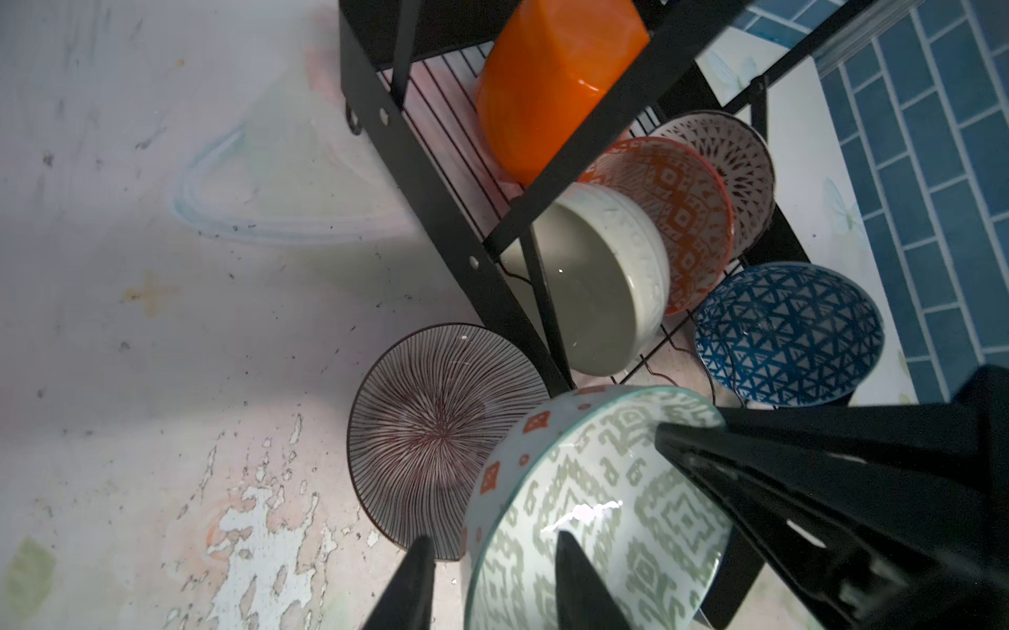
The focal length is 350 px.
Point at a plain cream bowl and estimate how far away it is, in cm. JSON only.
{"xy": [600, 284], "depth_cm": 18.3}
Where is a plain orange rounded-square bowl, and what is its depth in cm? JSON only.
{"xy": [551, 82], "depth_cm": 19.6}
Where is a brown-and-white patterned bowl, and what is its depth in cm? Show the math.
Pixel: (732, 158)
Edges: (692, 112), (765, 227)
Apparent span = sqrt((765 - 692)^2 + (227 - 112)^2) = 136 px
Actual span ≈ 8.9 cm
Distance from the camera = focal length * actual span / apparent span = 350 * 8.9 / 136 = 22.9 cm
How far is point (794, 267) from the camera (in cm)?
25.6
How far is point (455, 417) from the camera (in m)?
0.22
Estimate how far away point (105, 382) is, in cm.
18.7
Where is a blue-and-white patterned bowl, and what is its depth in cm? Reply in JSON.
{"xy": [786, 332], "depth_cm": 26.5}
